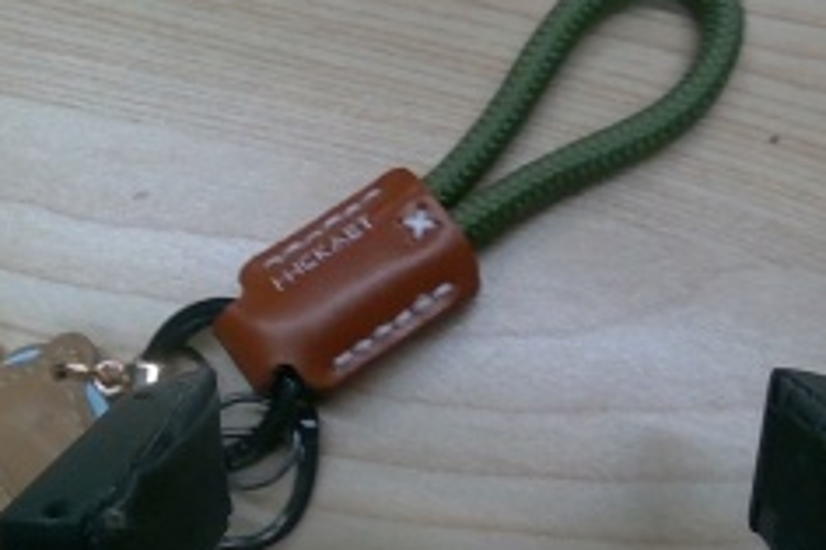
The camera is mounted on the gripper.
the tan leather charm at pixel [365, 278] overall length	4 centimeters
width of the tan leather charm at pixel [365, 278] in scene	2 centimeters
